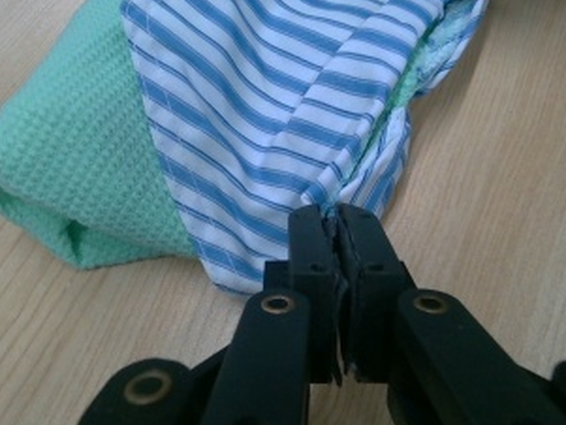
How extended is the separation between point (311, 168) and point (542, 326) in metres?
0.075

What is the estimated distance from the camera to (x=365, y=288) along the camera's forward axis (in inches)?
2.96

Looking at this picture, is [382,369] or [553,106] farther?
[553,106]

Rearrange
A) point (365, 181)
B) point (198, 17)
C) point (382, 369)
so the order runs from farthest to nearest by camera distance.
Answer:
point (198, 17)
point (365, 181)
point (382, 369)

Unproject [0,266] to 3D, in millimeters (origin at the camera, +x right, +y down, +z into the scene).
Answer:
(-94, 18, 135)

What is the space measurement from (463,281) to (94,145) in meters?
0.108

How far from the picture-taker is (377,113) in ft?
0.346

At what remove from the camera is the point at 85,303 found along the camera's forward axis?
126mm

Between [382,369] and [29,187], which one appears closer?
[382,369]

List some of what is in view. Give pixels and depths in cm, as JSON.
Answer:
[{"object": "table", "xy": [565, 179], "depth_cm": 12.3}, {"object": "cloth", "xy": [264, 111], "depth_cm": 12.1}]

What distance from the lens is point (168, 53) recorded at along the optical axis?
117mm

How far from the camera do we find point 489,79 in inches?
5.50

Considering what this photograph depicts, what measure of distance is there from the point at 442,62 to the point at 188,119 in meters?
0.075

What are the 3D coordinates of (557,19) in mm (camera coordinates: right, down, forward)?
(99, -69, 146)

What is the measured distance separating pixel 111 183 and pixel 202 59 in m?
0.046

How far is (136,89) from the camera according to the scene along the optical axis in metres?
0.114

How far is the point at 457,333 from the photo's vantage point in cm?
6.3

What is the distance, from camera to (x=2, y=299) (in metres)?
0.130
